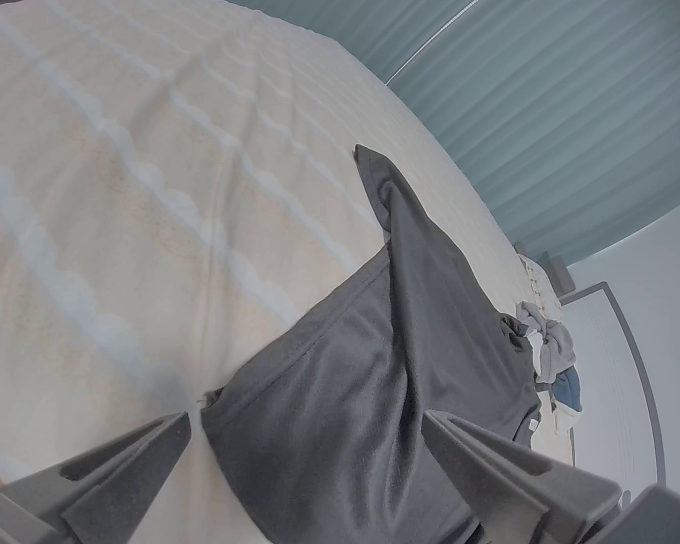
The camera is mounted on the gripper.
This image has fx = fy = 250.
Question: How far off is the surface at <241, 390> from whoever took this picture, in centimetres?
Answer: About 9.9 centimetres

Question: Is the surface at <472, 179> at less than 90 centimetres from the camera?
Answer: No

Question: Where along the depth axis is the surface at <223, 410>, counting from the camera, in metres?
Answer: About 0.090 metres

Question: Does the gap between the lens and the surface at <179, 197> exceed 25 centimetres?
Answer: No

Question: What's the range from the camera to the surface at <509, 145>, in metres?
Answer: About 1.250 metres

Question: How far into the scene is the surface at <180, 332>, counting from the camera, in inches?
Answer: About 3.8 inches

